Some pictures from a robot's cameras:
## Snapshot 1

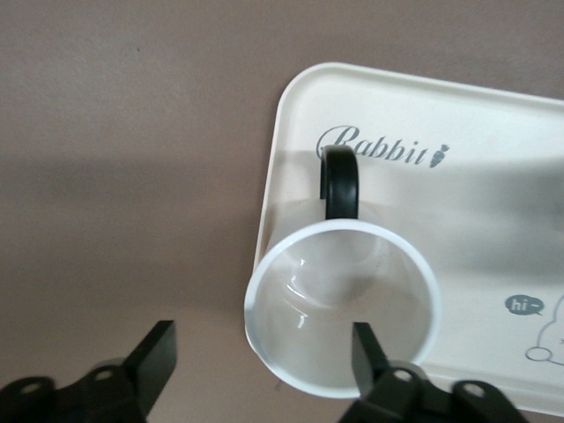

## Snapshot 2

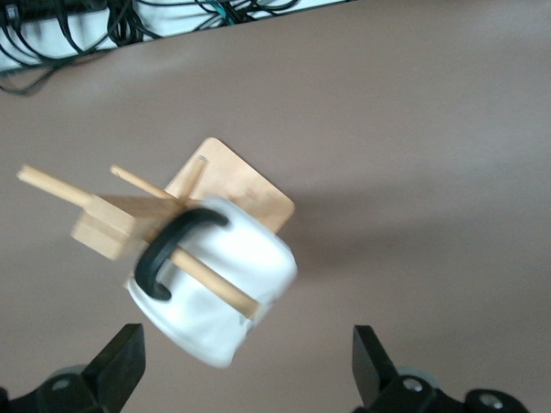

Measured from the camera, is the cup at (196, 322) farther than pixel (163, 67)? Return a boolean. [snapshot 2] False
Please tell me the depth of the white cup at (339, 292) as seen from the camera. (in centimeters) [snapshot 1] 24.7 cm.
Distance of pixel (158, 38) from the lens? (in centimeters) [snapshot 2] 51.8 cm.
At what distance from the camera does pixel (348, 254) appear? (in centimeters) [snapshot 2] 51.1 cm.
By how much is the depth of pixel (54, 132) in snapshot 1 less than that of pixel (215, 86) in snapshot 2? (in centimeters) 27.8 cm.
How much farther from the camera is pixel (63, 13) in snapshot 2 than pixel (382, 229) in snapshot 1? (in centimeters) 35.2 cm.
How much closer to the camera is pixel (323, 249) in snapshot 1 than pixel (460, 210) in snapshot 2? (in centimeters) 26.7 cm.
